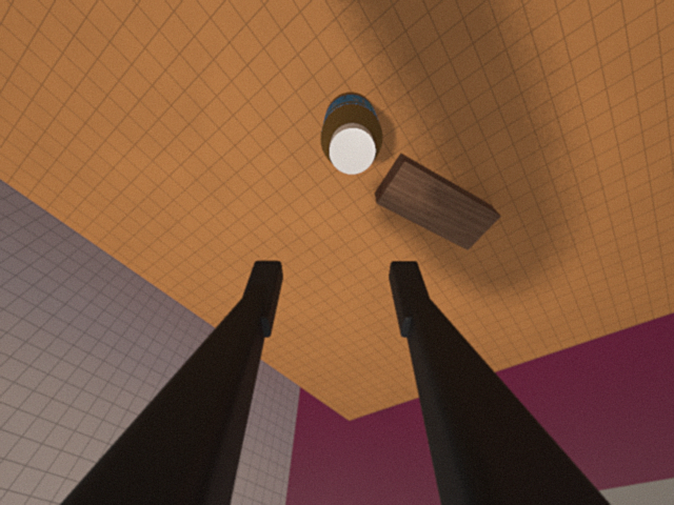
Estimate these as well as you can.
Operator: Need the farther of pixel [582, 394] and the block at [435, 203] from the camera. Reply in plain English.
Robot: Of the pair pixel [582, 394] and the block at [435, 203], the one farther out is pixel [582, 394].
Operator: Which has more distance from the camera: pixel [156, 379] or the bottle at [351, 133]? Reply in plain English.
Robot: Between the bottle at [351, 133] and pixel [156, 379], the one lying at greater depth is pixel [156, 379].
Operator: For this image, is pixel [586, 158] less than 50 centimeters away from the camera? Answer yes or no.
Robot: yes
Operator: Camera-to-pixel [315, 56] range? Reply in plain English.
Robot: Judging by eye, pixel [315, 56] is 24 centimeters from the camera.
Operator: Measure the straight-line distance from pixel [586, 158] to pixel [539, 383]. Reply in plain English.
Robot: The 3D distance between pixel [586, 158] and pixel [539, 383] comes to 225 centimeters.
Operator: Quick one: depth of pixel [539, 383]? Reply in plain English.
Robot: Pixel [539, 383] sits 200 centimeters from the camera.
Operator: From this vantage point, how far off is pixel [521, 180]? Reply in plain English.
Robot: The depth of pixel [521, 180] is 30 centimeters.
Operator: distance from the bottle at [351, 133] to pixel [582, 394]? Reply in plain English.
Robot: A string stretched from the bottle at [351, 133] to pixel [582, 394] would measure 272 centimeters.
